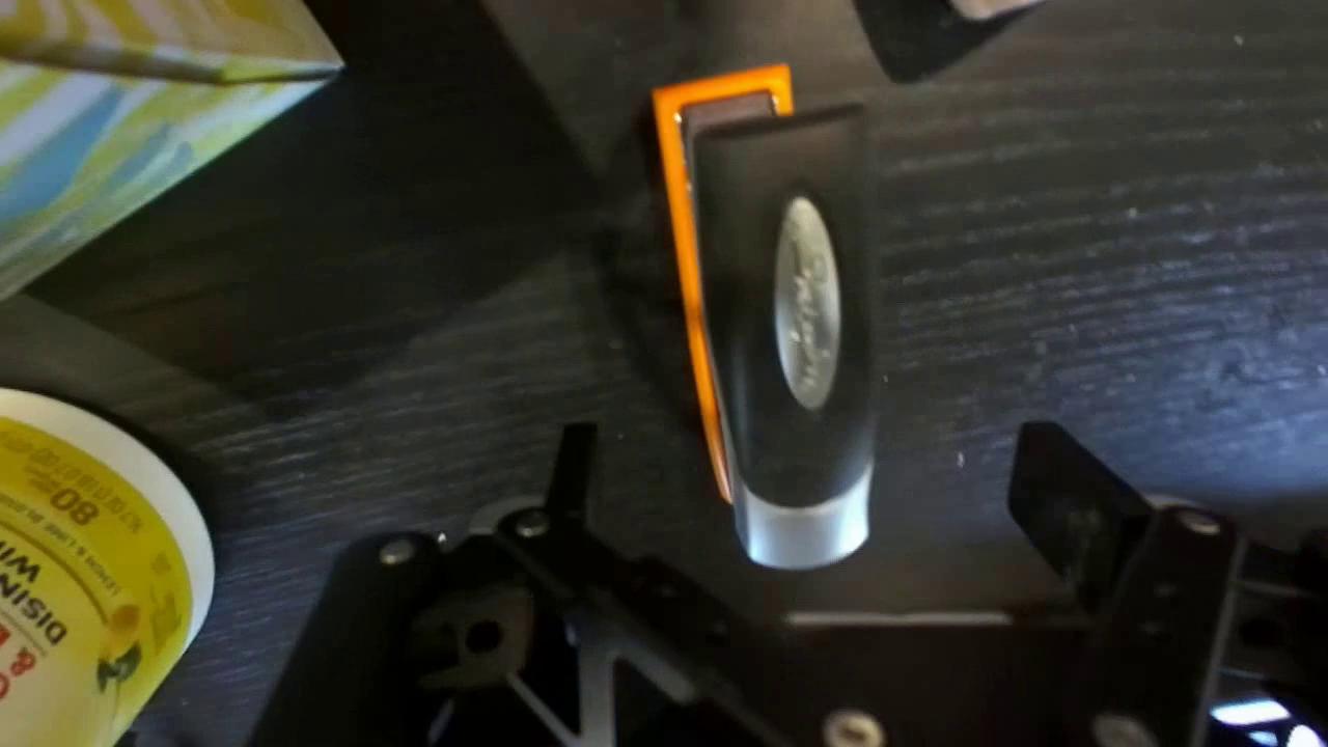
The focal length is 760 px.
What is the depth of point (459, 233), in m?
0.209
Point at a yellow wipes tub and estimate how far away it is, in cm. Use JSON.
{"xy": [84, 581], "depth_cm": 17.8}
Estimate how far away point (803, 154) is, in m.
0.157
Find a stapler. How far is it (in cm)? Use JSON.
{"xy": [783, 312], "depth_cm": 16.1}
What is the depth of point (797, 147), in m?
0.156
